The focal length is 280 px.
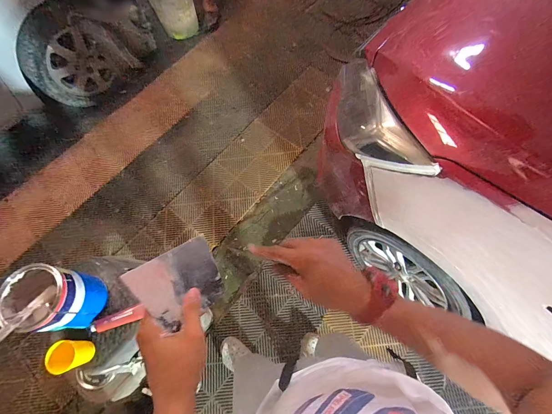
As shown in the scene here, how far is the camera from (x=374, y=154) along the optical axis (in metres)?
0.86

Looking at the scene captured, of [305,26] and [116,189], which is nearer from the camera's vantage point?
[116,189]

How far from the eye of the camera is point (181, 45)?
2233 mm

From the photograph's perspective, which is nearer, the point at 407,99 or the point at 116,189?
the point at 407,99

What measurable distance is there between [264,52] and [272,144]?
0.84 meters

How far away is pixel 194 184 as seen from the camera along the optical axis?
1.72 metres

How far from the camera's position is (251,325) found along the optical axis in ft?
4.67

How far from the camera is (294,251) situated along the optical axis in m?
0.40

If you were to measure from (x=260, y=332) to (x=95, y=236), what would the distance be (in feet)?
3.65

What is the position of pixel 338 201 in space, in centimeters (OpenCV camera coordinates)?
(25.9, -2.3, 115.6)

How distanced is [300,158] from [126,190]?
3.661 ft

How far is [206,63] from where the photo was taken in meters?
2.02

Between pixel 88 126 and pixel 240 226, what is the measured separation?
131.7cm

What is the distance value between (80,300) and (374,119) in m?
1.02

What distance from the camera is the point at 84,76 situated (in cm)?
176.2

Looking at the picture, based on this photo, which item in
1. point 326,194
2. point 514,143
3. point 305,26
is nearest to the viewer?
point 514,143

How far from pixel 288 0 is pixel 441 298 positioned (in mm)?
2320

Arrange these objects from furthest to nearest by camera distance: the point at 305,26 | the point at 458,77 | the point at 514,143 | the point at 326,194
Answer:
1. the point at 305,26
2. the point at 326,194
3. the point at 458,77
4. the point at 514,143

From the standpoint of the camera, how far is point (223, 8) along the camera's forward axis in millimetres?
2170

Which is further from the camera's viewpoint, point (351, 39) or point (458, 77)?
point (351, 39)

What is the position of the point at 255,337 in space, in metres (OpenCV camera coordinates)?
(-0.102, 0.659, 1.402)

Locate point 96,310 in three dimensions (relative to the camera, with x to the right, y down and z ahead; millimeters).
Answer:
(-572, 331, 887)

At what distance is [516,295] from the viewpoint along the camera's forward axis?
0.72 meters
